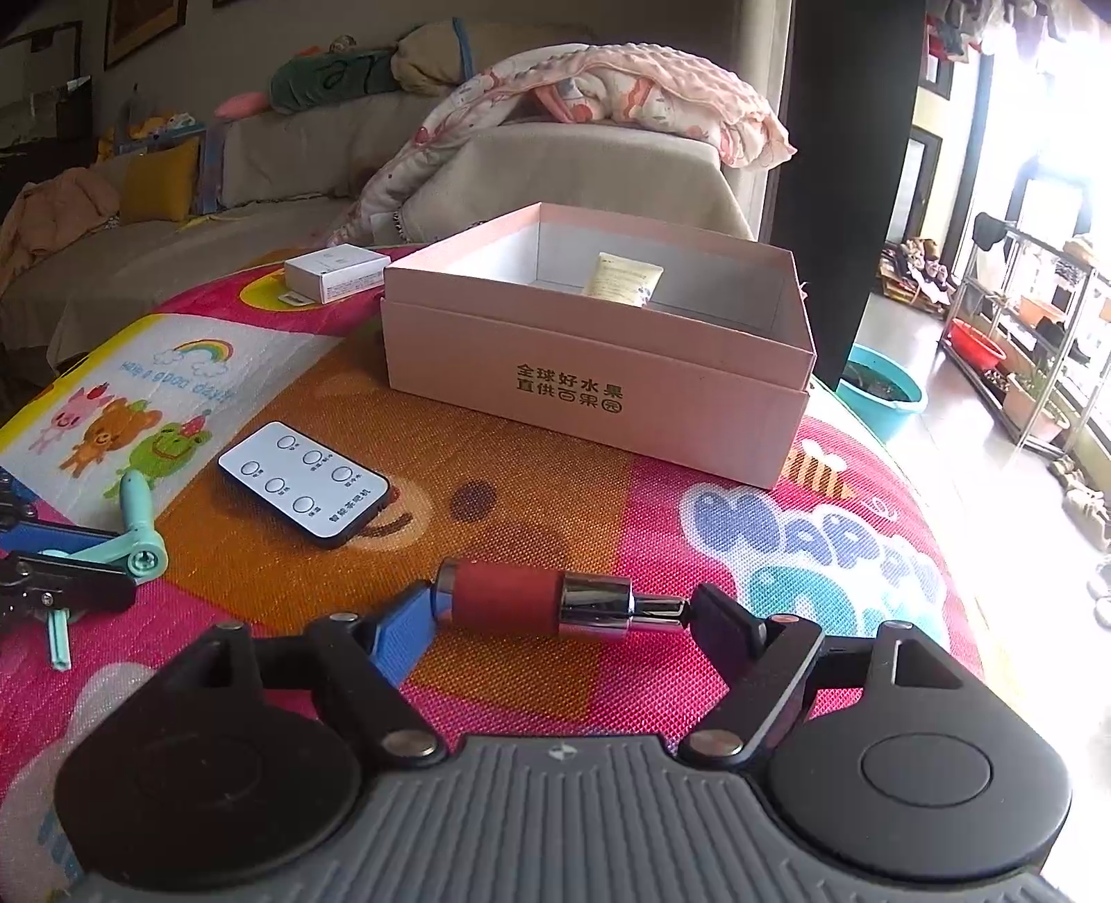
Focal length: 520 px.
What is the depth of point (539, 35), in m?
0.836
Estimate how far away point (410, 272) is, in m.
0.218
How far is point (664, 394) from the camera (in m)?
0.210
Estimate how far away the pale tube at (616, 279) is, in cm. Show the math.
Actual size ≈ 3.9 cm
Endpoints: (593, 273), (654, 289)
Size in the image = √((654 − 593)² + (289 − 273)²) = 63 px
Distance = focal length × actual size / size in the image = 520 × 3.9 / 63 = 32.2 cm
